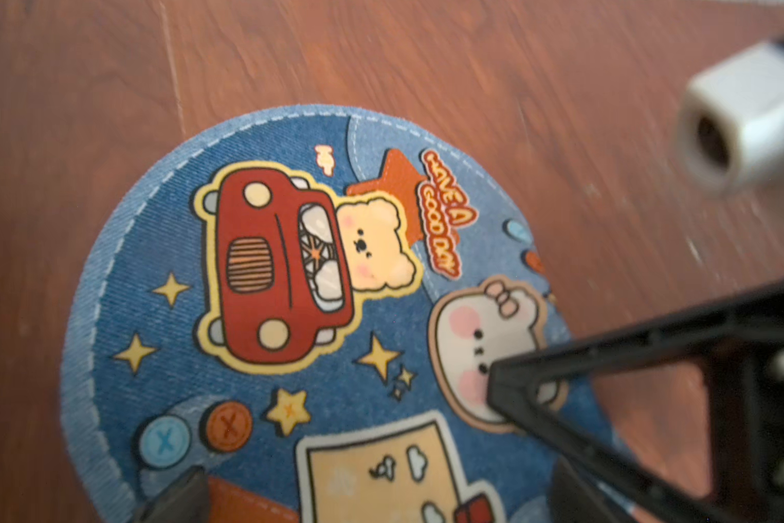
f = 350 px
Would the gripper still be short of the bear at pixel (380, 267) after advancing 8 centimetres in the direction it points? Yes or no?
no
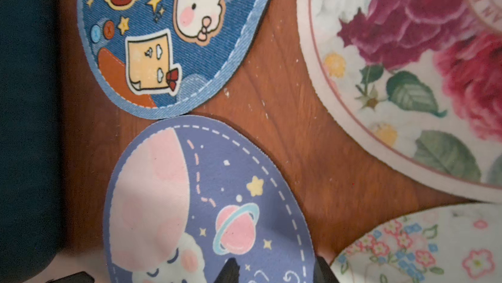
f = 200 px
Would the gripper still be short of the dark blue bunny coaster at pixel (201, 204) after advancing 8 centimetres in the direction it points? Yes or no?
no
